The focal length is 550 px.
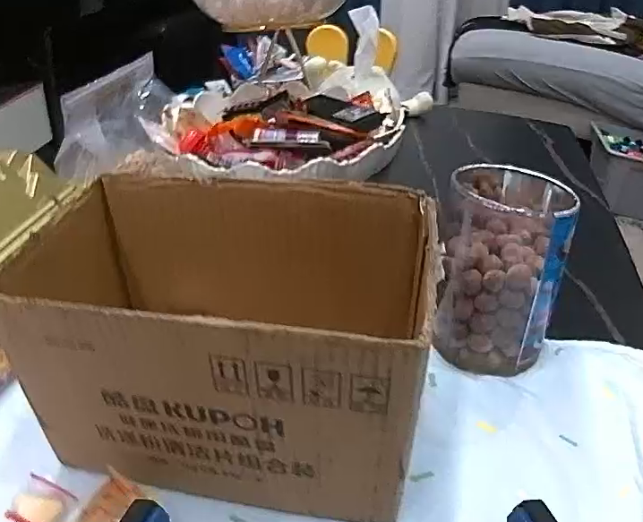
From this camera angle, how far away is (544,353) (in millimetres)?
431

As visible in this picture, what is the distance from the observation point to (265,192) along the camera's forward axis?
35.8 cm

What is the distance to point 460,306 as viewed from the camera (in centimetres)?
40.3

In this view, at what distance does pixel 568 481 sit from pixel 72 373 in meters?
0.32

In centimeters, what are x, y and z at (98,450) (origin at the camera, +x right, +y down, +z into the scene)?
(-14.2, 11.5, 31.3)

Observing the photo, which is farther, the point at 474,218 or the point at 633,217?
the point at 633,217

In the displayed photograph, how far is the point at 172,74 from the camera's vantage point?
2071 millimetres

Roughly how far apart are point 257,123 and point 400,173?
0.26 metres

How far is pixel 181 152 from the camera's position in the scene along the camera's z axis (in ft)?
1.79

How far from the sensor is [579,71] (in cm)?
164.3

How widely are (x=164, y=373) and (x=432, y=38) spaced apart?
247.1cm

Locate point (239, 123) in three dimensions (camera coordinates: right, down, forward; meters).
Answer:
(-0.084, -0.144, 0.557)

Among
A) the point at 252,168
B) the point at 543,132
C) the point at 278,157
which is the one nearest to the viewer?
the point at 252,168

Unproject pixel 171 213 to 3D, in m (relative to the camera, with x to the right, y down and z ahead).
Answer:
(-0.105, -0.035, 0.379)

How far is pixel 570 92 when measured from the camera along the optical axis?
65.96 inches

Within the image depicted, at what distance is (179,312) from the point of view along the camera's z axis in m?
0.43

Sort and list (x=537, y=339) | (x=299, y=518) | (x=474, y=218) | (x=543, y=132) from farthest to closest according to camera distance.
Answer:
(x=543, y=132) → (x=537, y=339) → (x=474, y=218) → (x=299, y=518)

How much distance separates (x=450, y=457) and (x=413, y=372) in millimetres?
153

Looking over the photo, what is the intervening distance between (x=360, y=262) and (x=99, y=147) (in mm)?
375

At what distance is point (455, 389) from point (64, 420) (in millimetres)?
278

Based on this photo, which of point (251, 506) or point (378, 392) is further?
point (251, 506)

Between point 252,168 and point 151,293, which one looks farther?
point 252,168

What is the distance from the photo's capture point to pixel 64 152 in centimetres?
56.9
